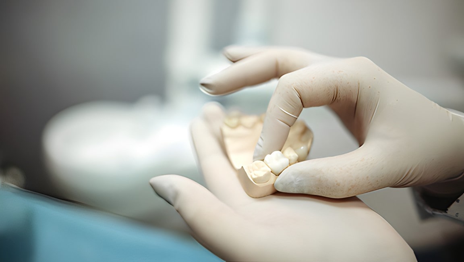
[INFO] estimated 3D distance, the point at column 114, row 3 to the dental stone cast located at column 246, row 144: 8 in
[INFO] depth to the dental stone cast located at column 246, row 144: 10 in
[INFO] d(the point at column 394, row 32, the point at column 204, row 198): 9 in
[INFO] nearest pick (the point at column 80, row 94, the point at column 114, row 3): the point at column 80, row 94
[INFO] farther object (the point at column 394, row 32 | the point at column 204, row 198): the point at column 394, row 32
